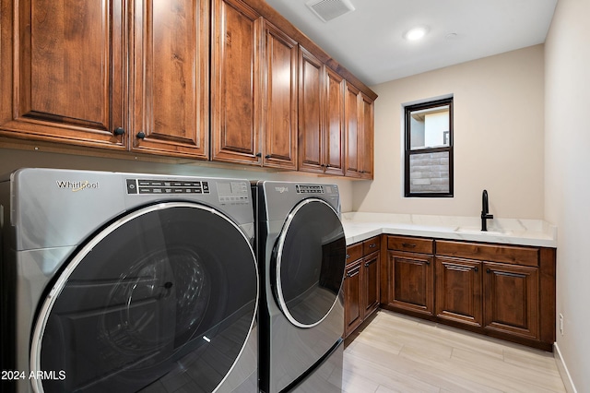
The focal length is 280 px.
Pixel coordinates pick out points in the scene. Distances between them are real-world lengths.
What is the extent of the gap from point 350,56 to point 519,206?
222 cm

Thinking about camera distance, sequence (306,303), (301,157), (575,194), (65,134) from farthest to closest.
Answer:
(301,157)
(575,194)
(306,303)
(65,134)

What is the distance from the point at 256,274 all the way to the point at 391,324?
82.1 inches

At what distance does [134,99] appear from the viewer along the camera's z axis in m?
1.24

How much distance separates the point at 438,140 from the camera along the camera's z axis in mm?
3324

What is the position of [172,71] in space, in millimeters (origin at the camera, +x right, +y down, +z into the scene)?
(-602, -616, 1375)

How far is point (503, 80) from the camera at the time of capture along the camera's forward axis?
2.80 metres

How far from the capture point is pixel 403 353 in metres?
2.15

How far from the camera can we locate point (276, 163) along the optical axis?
2.02m

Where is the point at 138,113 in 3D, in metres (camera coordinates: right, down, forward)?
(-0.70, -0.38, 1.26)

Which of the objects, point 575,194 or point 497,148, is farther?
point 497,148

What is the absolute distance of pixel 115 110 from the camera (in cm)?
119

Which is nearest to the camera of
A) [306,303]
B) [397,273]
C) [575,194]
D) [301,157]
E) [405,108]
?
[306,303]

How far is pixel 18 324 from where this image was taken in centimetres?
56

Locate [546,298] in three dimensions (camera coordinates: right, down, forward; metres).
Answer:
(1.93, 0.78, 2.14)

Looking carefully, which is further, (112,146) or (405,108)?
(405,108)

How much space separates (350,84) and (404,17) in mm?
852

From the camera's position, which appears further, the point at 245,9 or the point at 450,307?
the point at 450,307

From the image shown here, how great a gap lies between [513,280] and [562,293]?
405mm

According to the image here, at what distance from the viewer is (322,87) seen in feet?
8.20

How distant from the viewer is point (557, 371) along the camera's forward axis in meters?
1.94

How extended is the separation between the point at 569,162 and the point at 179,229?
2.23 meters

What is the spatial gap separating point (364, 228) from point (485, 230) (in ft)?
3.87
